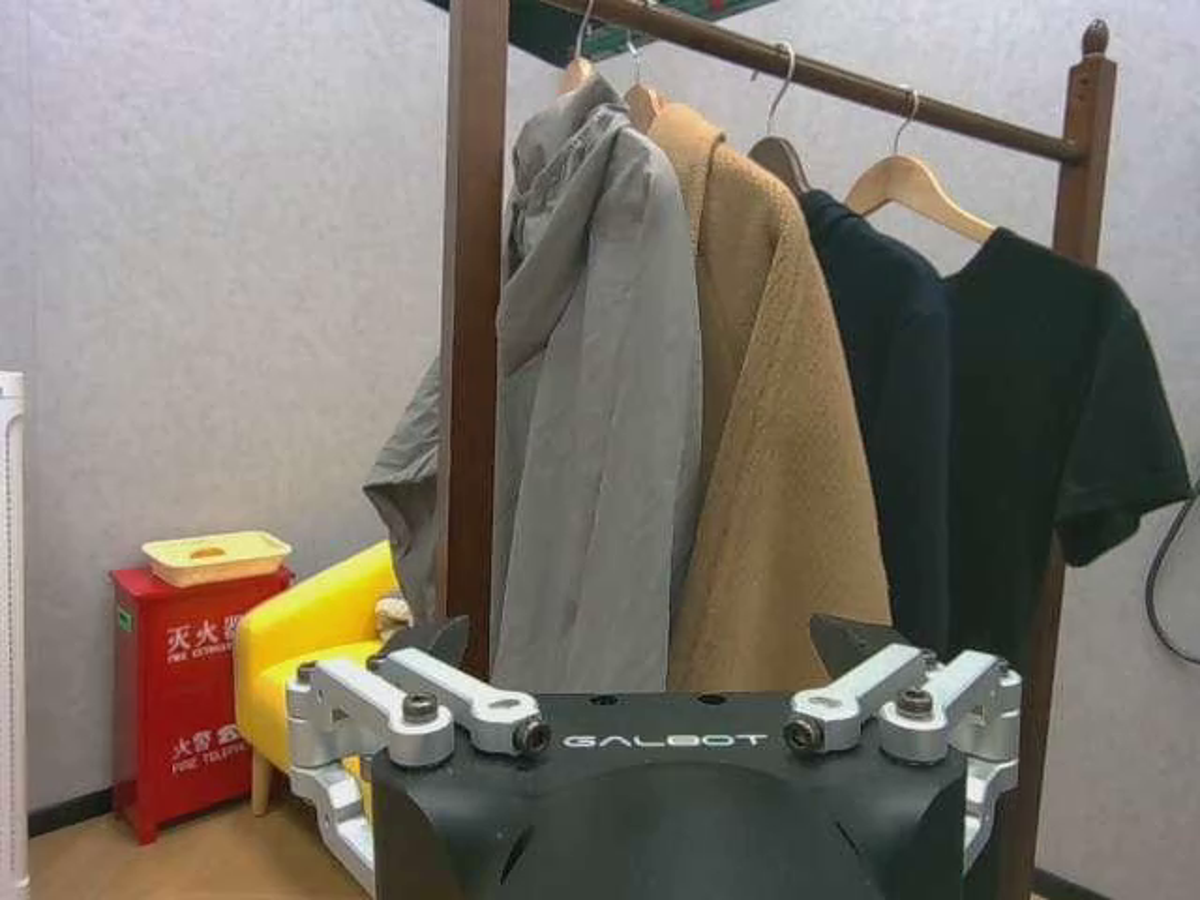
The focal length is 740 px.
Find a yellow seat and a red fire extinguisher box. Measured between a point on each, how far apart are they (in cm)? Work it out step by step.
Yellow seat: at (323, 619), depth ~ 182.7 cm
Red fire extinguisher box: at (180, 758), depth ~ 171.2 cm
Difference across the image ~ 42.0 cm
Depth difference = 182.7 - 171.2 = 11.5 cm
Distance = sqrt(difference across the image**2 + depth difference**2) = sqrt(42.0**2 + 11.5**2) = 43.5 cm
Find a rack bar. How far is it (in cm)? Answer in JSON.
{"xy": [960, 120], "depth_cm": 77.4}
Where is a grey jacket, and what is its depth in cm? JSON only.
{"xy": [597, 319], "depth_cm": 46.2}
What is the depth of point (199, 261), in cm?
180.9
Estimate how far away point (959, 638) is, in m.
0.68
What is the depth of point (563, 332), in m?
0.51
